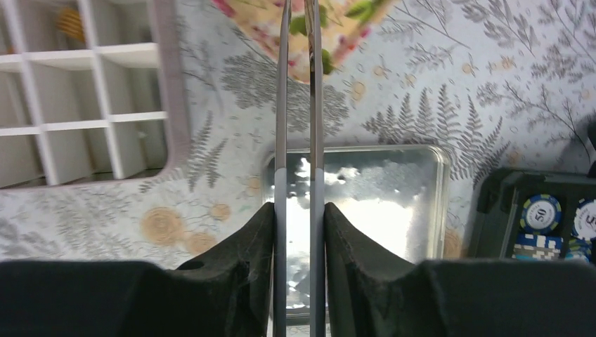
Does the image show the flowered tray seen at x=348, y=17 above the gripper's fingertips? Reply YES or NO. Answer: YES.
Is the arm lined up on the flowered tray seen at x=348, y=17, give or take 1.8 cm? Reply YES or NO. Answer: NO.
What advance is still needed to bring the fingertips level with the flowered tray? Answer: 19.5 cm.
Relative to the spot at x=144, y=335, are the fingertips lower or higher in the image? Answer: Higher.
